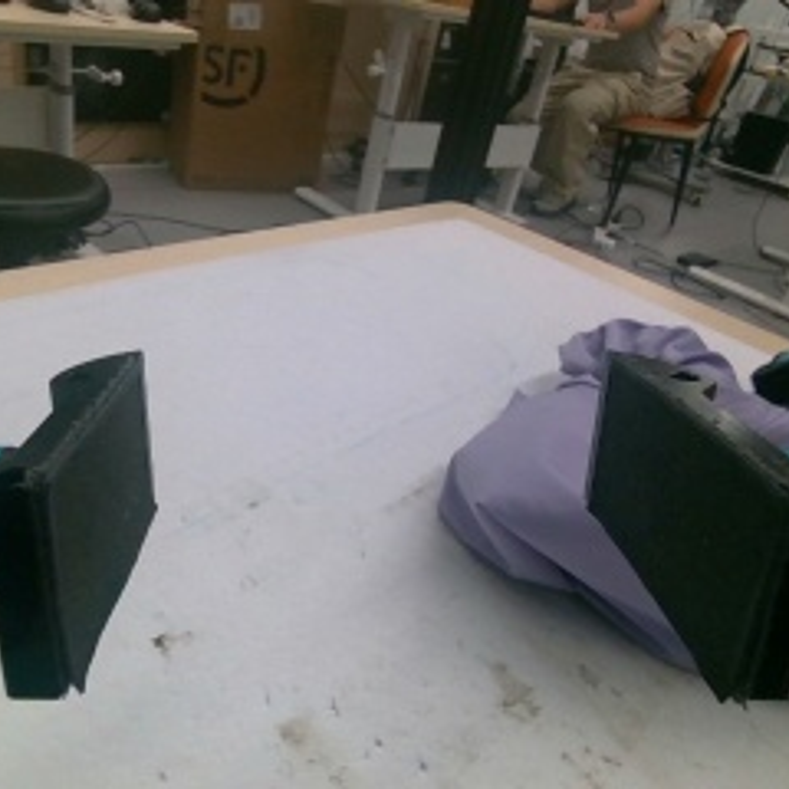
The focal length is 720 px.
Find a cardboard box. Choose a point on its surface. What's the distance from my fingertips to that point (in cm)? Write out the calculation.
Where the fingertips would meet: pixel (370, 440), depth ≈ 11.4 cm
Cardboard box: pixel (254, 77), depth ≈ 245.6 cm
Forward = object depth − fingertip depth = 245.6 − 11.4 = 234.2 cm
Right of the fingertips ≈ -20.0 cm
Down from the fingertips ≈ -110.0 cm
Straight-line distance = √(forward² + right² + down²) = √(234.2² + (-20.0)² + (-110.0)²) = 259.5 cm
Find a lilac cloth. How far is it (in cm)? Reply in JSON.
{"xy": [514, 514], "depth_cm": 26.3}
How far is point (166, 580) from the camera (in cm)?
25.1
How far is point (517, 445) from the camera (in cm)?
28.7
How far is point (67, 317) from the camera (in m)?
0.396
